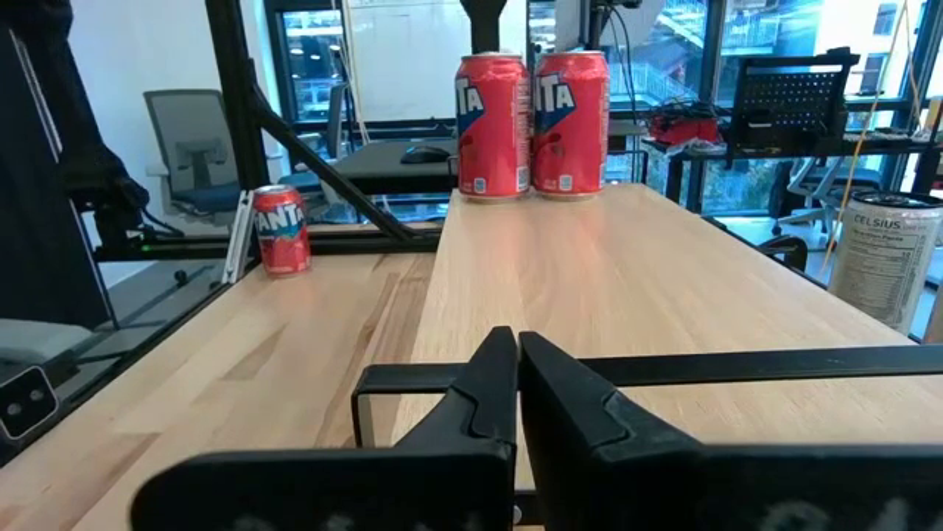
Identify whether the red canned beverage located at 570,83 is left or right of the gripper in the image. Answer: Right
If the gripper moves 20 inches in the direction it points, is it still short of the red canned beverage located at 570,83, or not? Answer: No
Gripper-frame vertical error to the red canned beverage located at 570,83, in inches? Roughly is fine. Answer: Up 2 inches
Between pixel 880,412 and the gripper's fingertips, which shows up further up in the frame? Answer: The gripper's fingertips
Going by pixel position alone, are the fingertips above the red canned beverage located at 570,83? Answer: No
